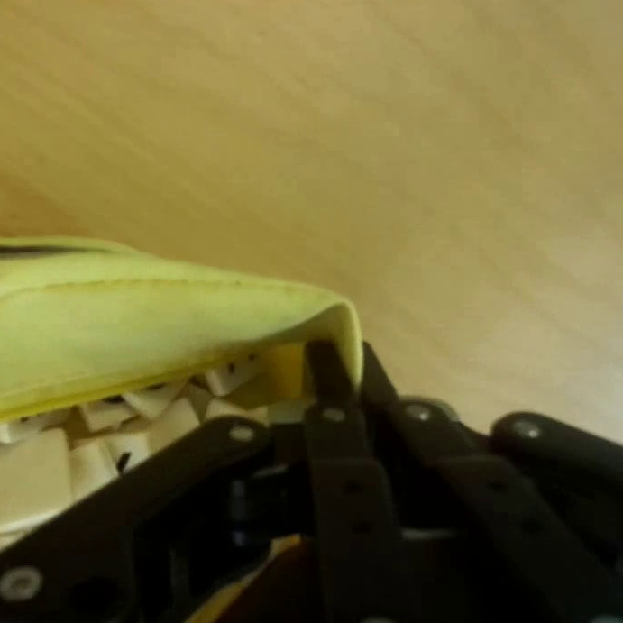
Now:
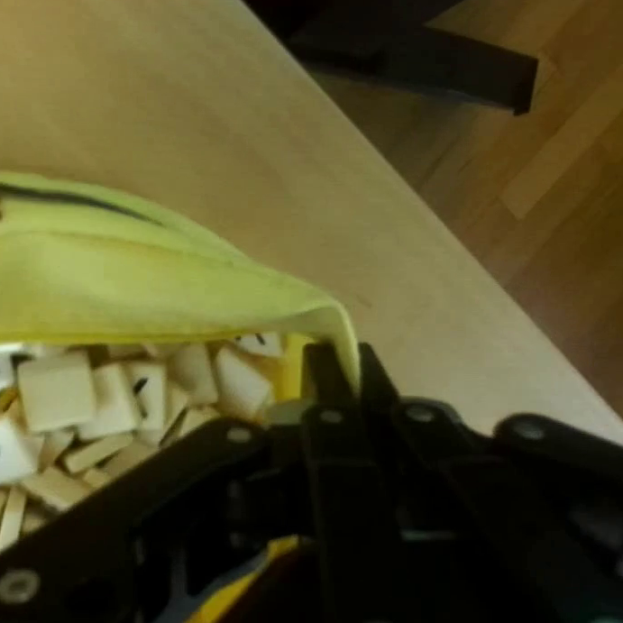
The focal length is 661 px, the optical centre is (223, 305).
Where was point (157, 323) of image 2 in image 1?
moved
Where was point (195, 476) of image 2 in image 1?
on the gripper
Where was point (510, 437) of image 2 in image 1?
on the gripper
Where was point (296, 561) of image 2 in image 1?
on the gripper
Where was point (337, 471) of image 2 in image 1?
on the gripper
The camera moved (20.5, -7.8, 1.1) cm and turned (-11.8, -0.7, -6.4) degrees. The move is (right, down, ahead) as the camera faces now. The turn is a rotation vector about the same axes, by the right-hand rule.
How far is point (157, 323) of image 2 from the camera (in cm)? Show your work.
Same point in image 1: it moved, so can't triangulate
Estimated depth ≈ 15.4 cm
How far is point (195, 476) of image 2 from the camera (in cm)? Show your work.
Same point in image 1: it moves with the camera, so can't triangulate
Estimated depth ≈ 10.7 cm
